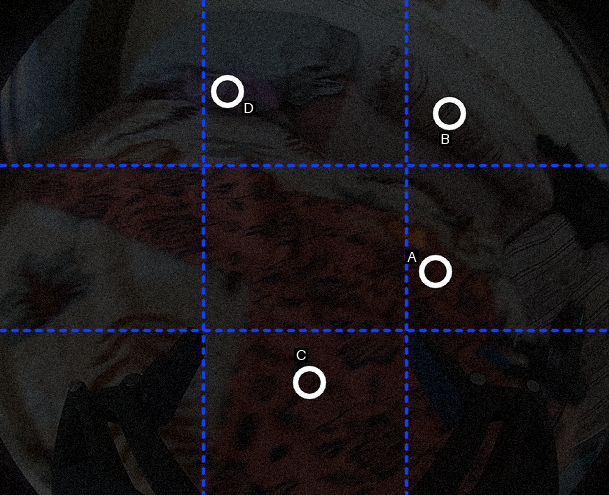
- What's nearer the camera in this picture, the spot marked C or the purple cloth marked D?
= spot marked C
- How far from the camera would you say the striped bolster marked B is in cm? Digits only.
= 38
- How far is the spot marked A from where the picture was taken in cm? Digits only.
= 34
